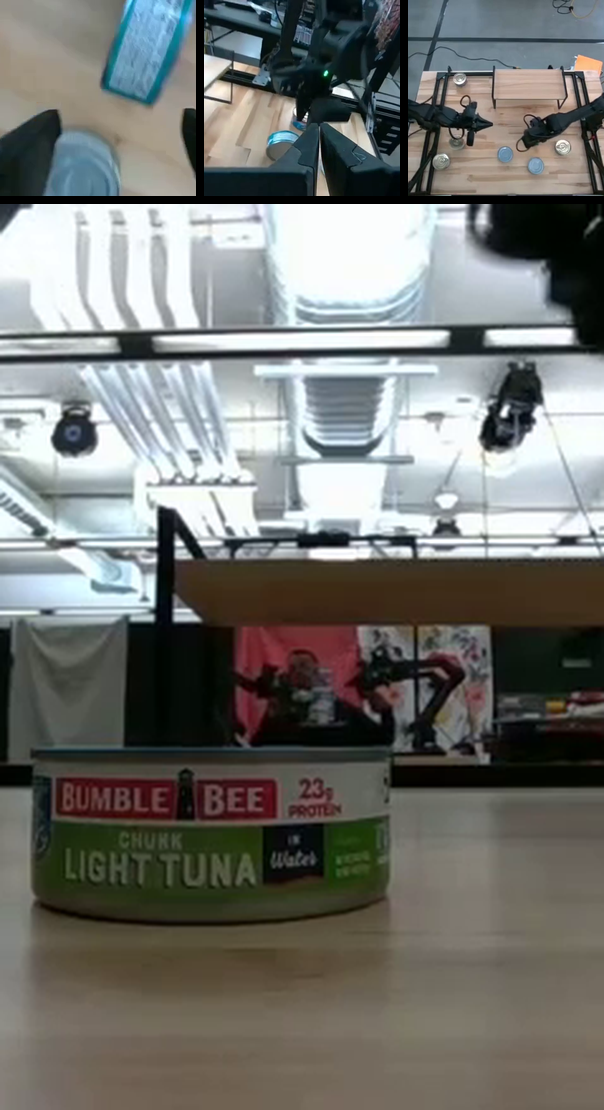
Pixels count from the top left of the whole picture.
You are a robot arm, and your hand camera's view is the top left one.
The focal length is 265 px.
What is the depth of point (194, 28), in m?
0.201
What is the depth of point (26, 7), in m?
0.214
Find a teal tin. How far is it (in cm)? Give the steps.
Position in the image: (150, 32)
Edge pixels: (119, 23), (182, 44)
Span in the image = √((182 − 119)² + (44 − 23)²) = 66 px
Real span ≈ 3.1 cm
Distance = focal length × real span / span in the image = 265 × 3.1 / 66 = 12.4 cm
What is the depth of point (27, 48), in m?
0.224
